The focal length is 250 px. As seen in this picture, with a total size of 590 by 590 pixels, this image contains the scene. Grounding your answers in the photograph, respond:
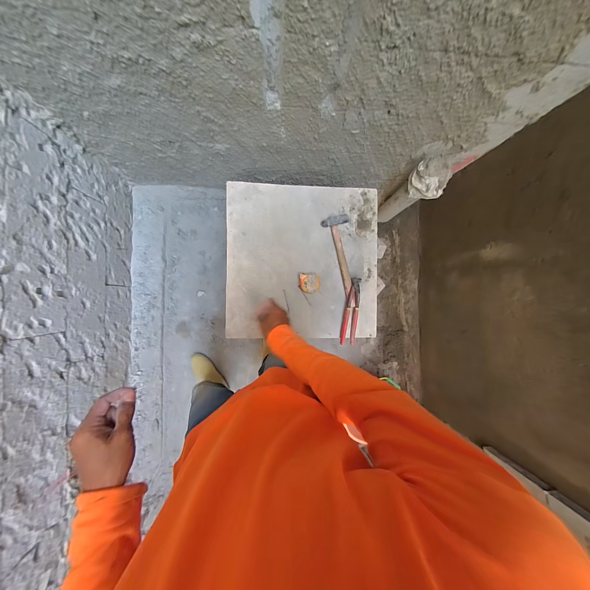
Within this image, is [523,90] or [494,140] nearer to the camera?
[523,90]

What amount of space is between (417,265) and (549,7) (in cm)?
101.0

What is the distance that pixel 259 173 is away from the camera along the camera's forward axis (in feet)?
3.607

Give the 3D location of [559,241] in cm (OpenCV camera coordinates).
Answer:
(75.4, -15.3, 72.2)

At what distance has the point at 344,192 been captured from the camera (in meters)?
0.847

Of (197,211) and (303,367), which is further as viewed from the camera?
(197,211)

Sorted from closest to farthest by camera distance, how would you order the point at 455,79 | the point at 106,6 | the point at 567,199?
the point at 106,6 → the point at 455,79 → the point at 567,199

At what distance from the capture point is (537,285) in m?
0.783

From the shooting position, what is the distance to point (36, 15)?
0.476 metres

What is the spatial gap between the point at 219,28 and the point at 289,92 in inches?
8.03

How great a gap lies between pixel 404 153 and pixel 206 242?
0.983 meters

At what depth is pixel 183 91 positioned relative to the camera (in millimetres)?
655

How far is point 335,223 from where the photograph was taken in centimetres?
81.8

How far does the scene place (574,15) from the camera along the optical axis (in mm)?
474

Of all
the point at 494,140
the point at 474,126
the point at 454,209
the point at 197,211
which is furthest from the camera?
the point at 197,211

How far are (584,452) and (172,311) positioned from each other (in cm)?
153.9

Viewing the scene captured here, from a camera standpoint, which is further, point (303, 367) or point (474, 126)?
point (474, 126)

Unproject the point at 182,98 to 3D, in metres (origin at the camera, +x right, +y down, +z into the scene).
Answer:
(-0.301, -0.525, 0.679)

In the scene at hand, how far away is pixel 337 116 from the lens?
2.456 feet

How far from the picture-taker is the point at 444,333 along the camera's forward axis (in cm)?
119.6

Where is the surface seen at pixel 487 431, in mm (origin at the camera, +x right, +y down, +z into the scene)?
(735, 522, 968)

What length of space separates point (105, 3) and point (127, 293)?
3.257 ft

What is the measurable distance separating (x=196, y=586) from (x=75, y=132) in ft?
3.870
